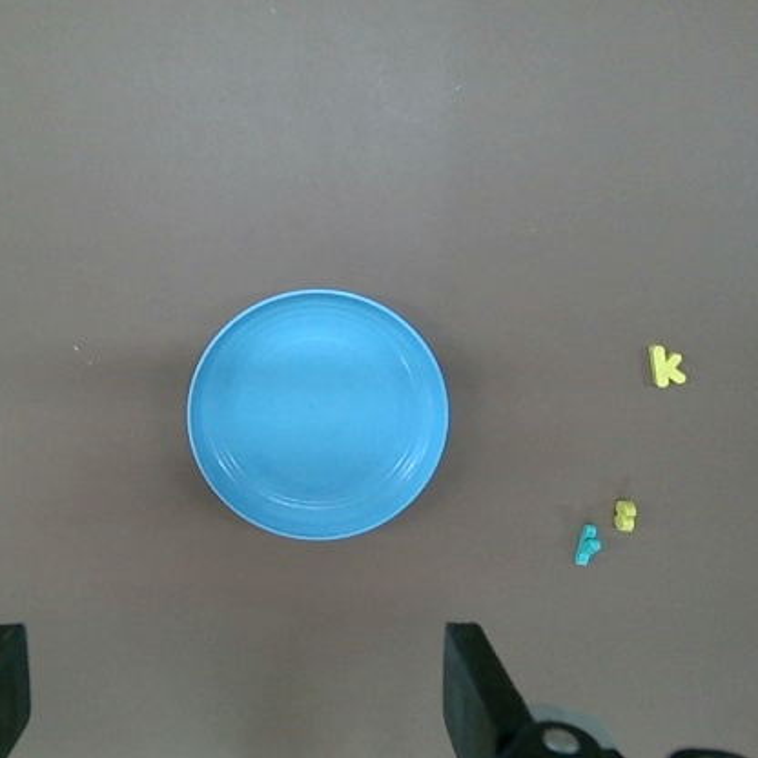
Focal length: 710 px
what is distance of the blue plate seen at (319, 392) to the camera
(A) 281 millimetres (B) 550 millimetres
(B) 550 millimetres

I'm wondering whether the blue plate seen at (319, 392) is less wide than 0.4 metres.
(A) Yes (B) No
(A) Yes

